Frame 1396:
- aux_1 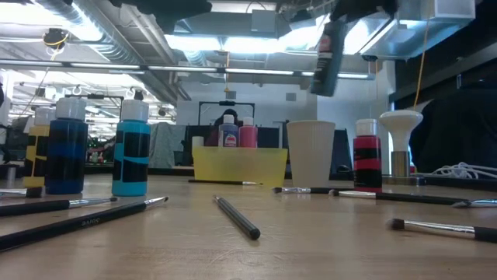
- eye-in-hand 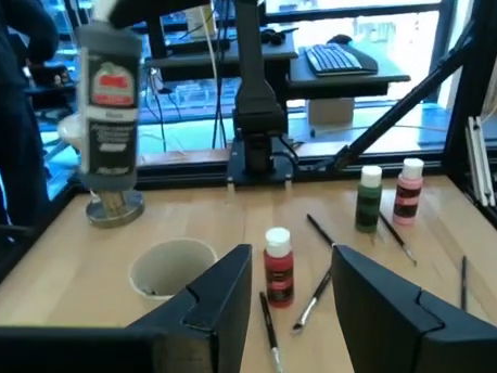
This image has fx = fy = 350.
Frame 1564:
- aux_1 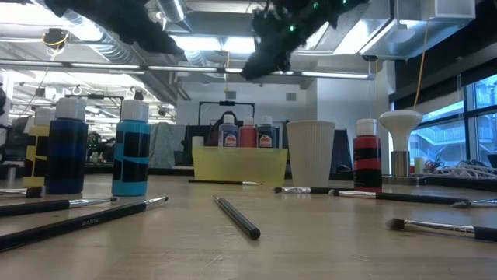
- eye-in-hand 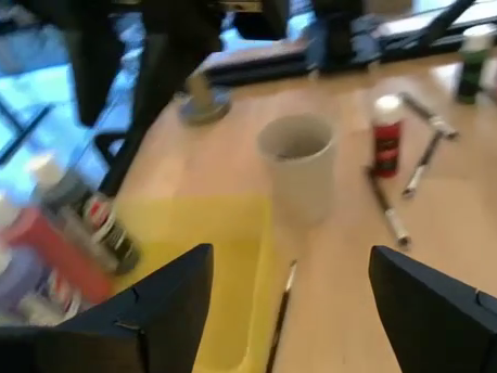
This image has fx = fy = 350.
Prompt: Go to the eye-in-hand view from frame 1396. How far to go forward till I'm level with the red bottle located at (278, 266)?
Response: 23.9 cm

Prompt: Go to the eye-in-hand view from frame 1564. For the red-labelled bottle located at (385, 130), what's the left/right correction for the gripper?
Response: 13.0 cm to the right

